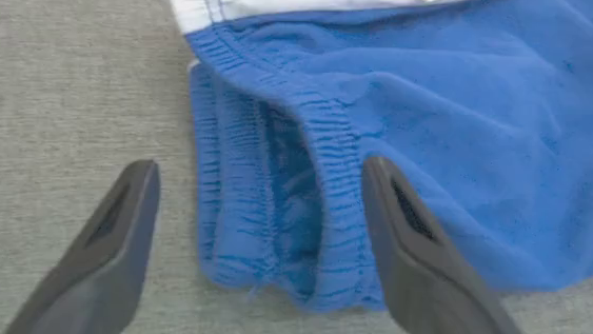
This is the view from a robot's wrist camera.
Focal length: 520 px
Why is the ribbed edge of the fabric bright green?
The ribbed edge is actually blue, not green.
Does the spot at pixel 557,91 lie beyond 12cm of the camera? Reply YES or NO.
YES
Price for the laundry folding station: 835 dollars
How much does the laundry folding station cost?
835 dollars
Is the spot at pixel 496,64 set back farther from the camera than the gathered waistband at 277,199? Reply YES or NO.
YES
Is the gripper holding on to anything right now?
No, its fingers are open
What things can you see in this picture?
A blue piece of fabric with a ribbed edge, a white strip at the top, a greyish-beige woven surface and two dark gripper fingers.
